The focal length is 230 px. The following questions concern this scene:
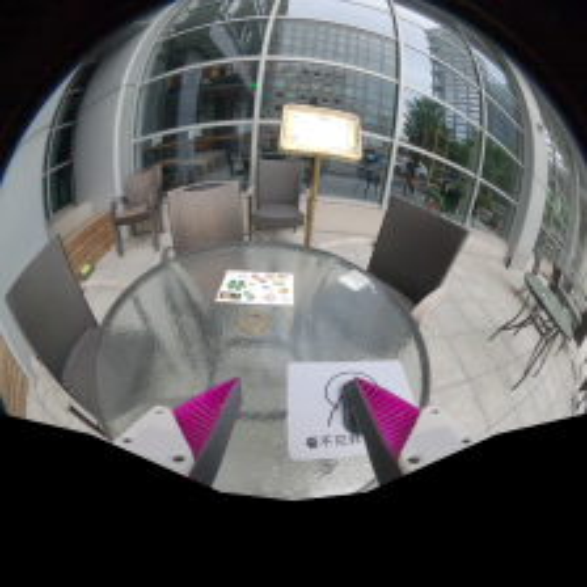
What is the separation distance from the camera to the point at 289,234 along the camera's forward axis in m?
2.801

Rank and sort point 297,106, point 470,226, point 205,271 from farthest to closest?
point 470,226 > point 297,106 > point 205,271

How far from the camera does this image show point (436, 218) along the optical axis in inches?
39.93

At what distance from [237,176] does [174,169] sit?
37.59 inches

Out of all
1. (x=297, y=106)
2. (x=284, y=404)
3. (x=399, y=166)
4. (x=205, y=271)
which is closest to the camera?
(x=284, y=404)

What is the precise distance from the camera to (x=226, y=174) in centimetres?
265.7

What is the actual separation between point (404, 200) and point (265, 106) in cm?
216.7

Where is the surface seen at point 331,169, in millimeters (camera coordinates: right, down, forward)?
(491, -1621, 2668)

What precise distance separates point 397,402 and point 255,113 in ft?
9.672

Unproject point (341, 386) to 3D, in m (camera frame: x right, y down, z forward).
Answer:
(0.098, 0.191, 0.434)

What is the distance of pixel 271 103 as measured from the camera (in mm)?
2025

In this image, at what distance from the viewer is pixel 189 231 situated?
1.335 metres

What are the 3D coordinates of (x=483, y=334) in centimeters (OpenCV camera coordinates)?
(186.0, 40.6, 162.7)

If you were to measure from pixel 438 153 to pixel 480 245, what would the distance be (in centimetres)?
184.1

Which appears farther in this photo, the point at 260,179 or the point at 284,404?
the point at 260,179

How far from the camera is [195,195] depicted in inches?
50.48

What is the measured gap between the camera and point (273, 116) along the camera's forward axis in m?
2.144

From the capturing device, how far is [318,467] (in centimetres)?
29.8

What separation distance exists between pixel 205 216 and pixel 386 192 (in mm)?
2452

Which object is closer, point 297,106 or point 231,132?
point 297,106

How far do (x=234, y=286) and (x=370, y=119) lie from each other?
2870 mm

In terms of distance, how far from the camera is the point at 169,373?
41.8 centimetres

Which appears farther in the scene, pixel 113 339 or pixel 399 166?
pixel 399 166
